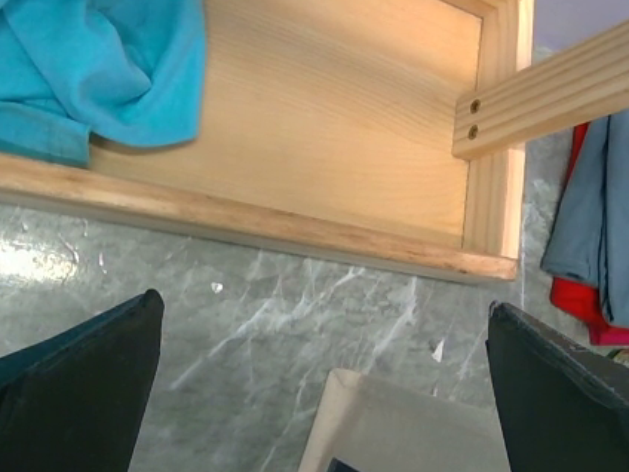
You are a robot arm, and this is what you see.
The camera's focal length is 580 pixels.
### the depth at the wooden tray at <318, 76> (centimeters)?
Close to 41.0 cm.

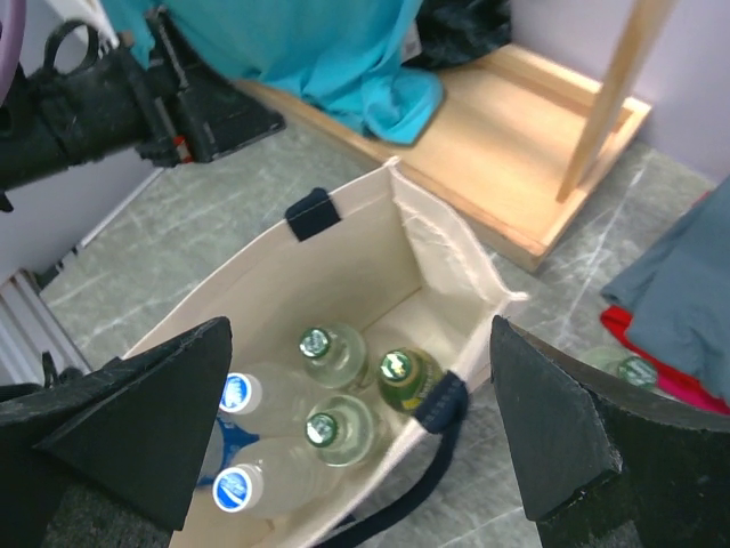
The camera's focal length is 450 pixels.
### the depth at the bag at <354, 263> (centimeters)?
Close to 41.7 cm.

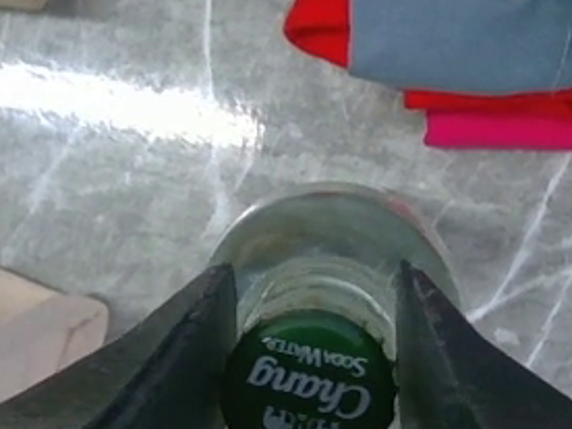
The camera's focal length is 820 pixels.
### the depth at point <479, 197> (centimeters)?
Close to 28.6 cm.

